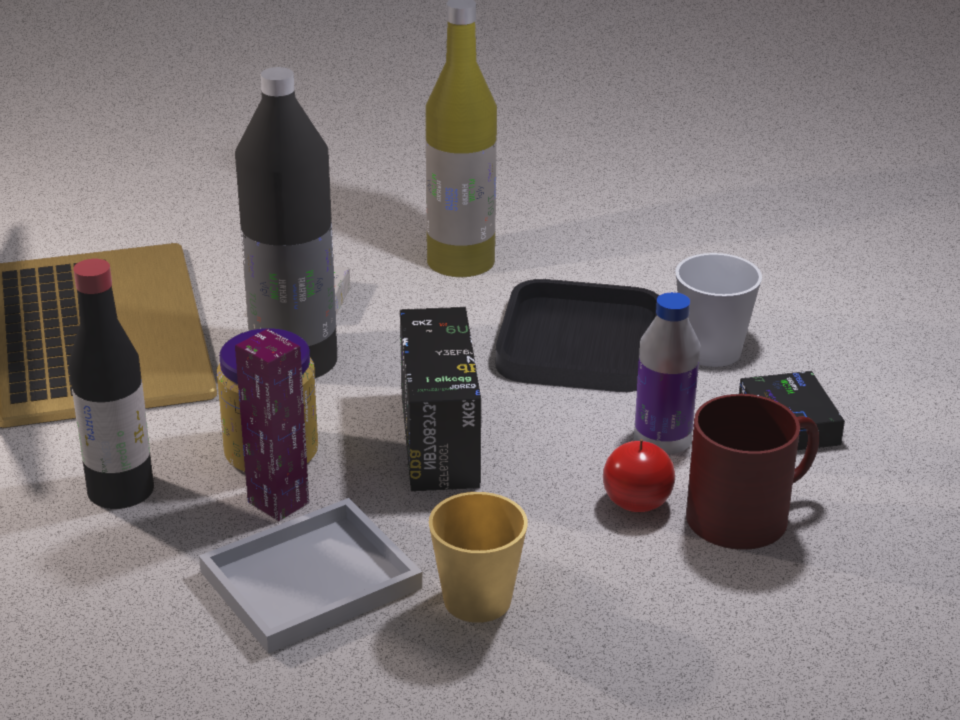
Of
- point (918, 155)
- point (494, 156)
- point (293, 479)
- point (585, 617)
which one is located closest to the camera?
point (585, 617)

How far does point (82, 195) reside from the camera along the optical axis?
6.756 feet

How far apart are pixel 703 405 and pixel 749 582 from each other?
6.23 inches

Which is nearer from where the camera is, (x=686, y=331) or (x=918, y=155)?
(x=686, y=331)

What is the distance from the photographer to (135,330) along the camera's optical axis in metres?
1.78

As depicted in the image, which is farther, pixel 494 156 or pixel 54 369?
pixel 494 156

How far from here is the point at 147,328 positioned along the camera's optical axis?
1784 mm

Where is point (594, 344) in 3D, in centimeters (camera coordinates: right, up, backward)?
(11.8, 1.6, -178.1)

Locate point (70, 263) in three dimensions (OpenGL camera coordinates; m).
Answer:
(-0.448, 0.106, -1.897)

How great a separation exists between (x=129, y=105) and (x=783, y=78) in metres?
0.88

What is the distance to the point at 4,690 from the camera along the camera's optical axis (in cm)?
135.2

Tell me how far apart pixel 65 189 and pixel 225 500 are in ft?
2.18

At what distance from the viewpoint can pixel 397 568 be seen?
4.835 feet

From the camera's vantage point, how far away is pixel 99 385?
1477 millimetres

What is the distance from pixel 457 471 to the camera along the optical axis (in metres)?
1.56

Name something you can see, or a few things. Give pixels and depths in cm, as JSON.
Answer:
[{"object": "cup", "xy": [477, 573], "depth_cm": 138.4}]

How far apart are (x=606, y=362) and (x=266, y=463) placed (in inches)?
16.03

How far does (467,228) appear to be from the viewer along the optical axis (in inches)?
73.58
